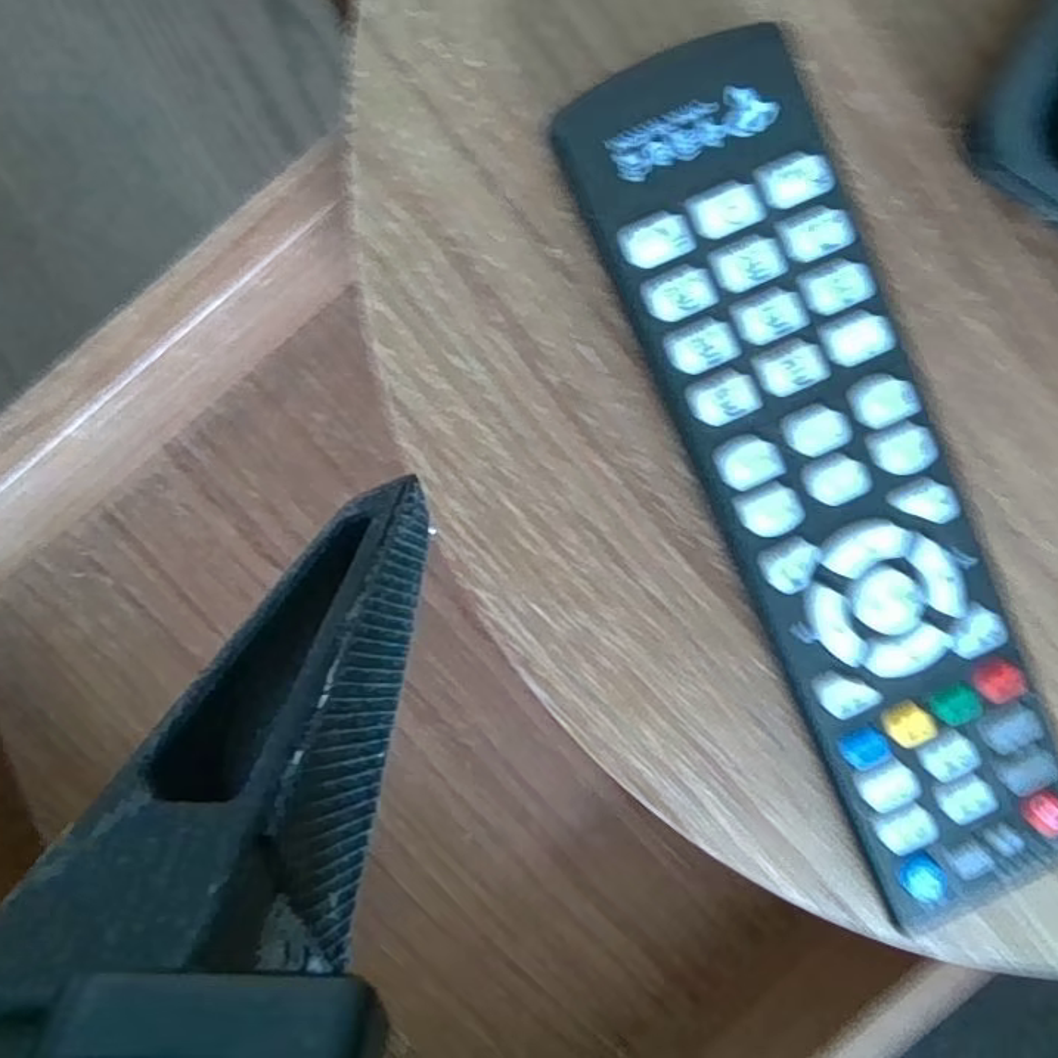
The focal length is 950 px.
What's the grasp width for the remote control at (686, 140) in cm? 4.8 centimeters or so.
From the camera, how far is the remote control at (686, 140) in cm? 18.6 centimeters or so.
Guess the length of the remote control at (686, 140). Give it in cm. I'd put the remote control at (686, 140) at 18.7 centimeters.
